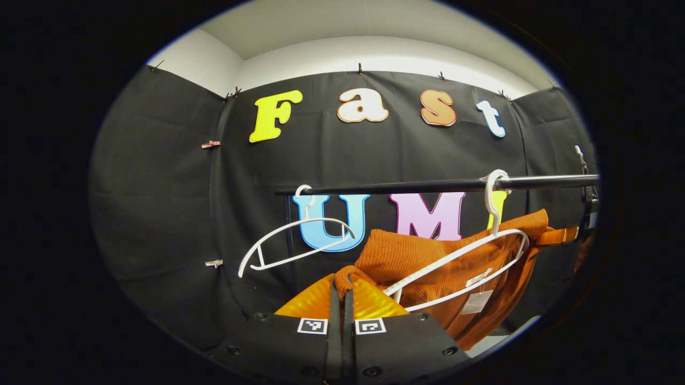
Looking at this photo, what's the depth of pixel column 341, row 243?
28.9 in
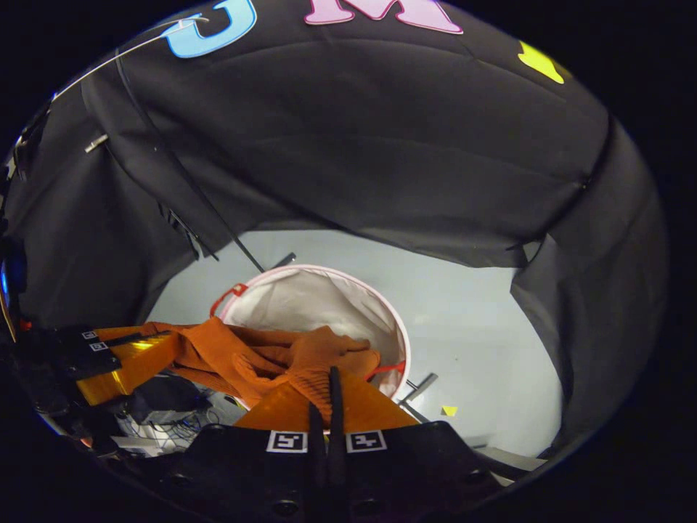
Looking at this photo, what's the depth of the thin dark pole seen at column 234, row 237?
42.2 in
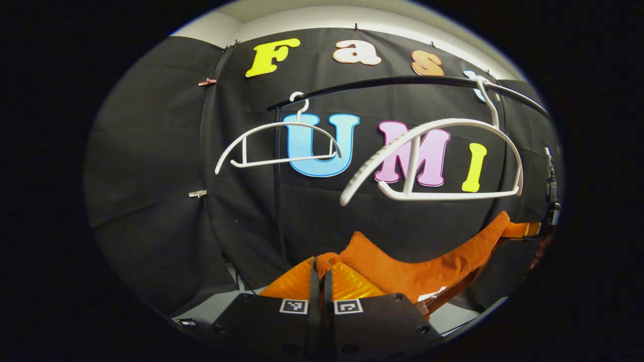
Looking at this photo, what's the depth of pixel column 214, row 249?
30.7 in
